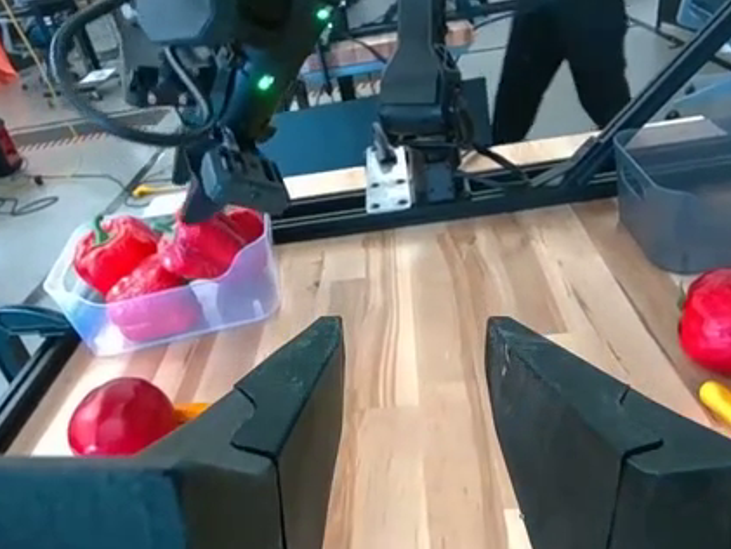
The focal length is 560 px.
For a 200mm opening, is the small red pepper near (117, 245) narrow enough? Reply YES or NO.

YES

